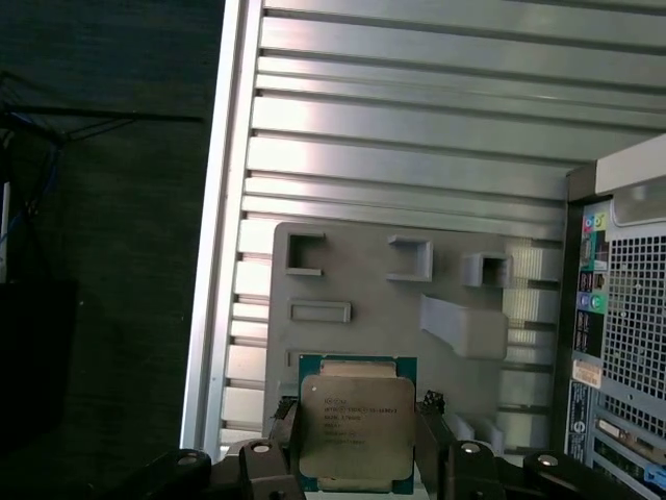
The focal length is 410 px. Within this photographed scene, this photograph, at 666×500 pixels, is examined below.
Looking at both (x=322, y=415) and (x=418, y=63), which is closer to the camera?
(x=322, y=415)

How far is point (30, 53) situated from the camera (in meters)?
1.260

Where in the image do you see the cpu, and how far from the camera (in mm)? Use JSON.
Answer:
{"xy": [356, 425], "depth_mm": 153}

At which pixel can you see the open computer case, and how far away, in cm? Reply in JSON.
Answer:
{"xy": [624, 314], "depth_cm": 31.3}

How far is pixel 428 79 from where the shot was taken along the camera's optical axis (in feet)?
1.306

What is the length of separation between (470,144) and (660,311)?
208 millimetres

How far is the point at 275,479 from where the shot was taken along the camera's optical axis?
93 millimetres

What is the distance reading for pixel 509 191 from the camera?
39.5 cm

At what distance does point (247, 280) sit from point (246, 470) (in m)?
0.302

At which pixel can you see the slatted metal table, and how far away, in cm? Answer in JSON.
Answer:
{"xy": [416, 125], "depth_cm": 39.7}

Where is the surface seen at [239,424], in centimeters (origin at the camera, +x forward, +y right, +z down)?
(38.8, -8.7, 16.0)

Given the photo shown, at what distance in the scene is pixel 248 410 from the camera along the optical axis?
15.27 inches

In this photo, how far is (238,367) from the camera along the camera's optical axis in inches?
15.33

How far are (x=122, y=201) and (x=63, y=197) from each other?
18.0 centimetres

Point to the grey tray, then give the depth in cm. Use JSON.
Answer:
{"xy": [354, 271], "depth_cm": 38.5}

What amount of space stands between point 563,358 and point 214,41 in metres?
1.275

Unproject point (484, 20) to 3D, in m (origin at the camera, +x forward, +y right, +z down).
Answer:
(0.398, 0.149, -0.230)

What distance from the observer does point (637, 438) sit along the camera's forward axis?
0.302 meters

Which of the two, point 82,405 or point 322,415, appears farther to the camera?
point 82,405

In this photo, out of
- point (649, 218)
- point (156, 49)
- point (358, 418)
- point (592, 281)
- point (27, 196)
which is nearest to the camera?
point (358, 418)

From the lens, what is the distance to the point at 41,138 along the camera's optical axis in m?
1.071
